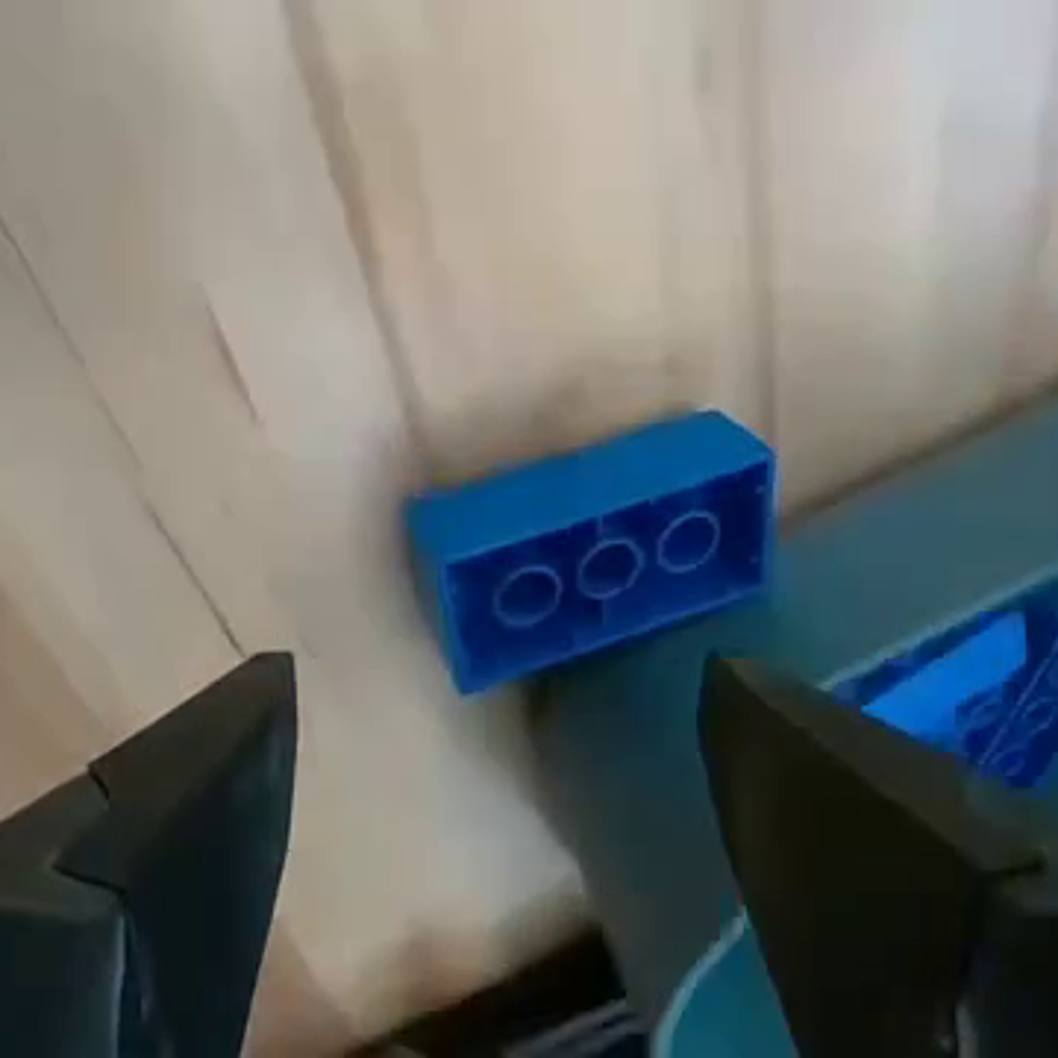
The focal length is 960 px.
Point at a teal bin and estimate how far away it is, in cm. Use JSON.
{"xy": [1041, 504], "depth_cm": 17.6}
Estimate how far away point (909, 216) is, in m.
0.175
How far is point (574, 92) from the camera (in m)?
0.145
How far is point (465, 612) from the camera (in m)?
0.169
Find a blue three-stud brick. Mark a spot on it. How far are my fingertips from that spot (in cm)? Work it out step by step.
Where the fingertips would meet: at (497, 696), depth ~ 10.9 cm
Blue three-stud brick: at (592, 551), depth ~ 16.6 cm
Ahead = object depth - fingertip depth = 16.6 - 10.9 = 5.7 cm
Right of the fingertips ~ 2.2 cm
Down from the fingertips ~ -1.5 cm
Total distance = sqrt(ahead**2 + right**2 + down**2) = sqrt(5.7**2 + 2.2**2 + (-1.5)**2) = 6.3 cm
